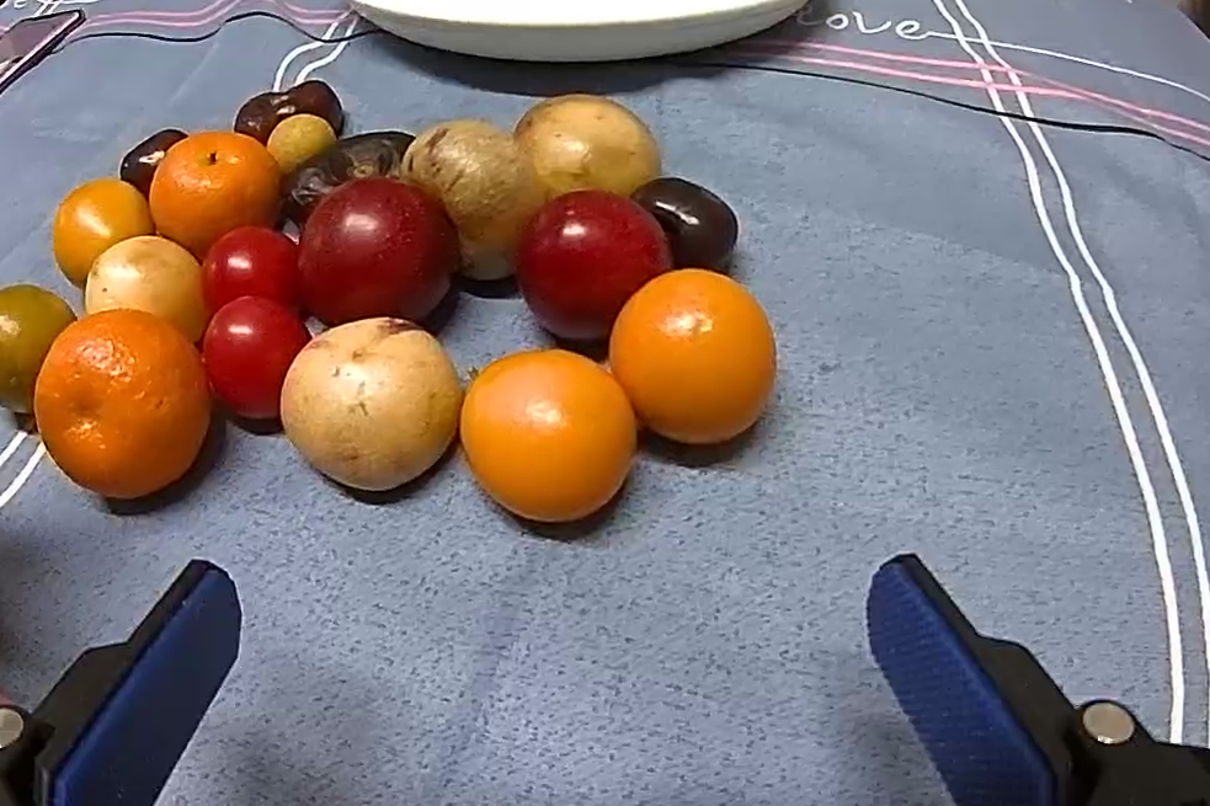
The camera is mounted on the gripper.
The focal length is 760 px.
The round orange at <549, 426> — how wide is it in reality? Answer: roughly 35mm
What is the depth value of the round orange at <549, 426>? Answer: roughly 145mm
What's the z-distance of the smooth orange fruit at <692, 353> from the camera? Answer: roughly 152mm
